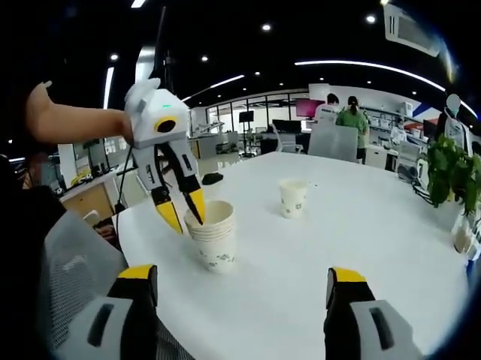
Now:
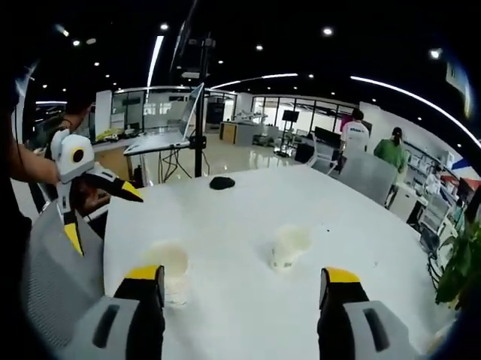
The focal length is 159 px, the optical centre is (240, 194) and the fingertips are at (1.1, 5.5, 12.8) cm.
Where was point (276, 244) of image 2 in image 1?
[283, 193]
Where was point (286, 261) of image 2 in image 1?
[296, 203]
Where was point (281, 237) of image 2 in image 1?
[284, 186]
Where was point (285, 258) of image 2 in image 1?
[294, 201]
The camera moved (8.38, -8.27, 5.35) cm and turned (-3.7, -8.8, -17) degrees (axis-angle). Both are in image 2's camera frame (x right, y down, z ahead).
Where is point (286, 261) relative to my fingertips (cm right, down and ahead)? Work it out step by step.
In image 1: (296, 203)
Lens distortion: too large to triangulate
Depth ≈ 27.2 cm
Right of the camera ≈ 8.6 cm
Down from the camera ≈ 12.7 cm
Offset = (right, down, depth) − fingertips = (8.6, 12.7, 27.2) − (1.1, 5.5, 12.8) = (7.5, 7.2, 14.4) cm
Is that point where the fingertips would close? no
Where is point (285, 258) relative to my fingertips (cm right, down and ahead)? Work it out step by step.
In image 1: (294, 201)
Lens distortion: too large to triangulate
Depth ≈ 26.6 cm
Right of the camera ≈ 8.1 cm
Down from the camera ≈ 11.7 cm
Offset = (right, down, depth) − fingertips = (8.1, 11.7, 26.6) − (1.1, 5.5, 12.8) = (7.0, 6.2, 13.8) cm
Is that point where the fingertips would close? no
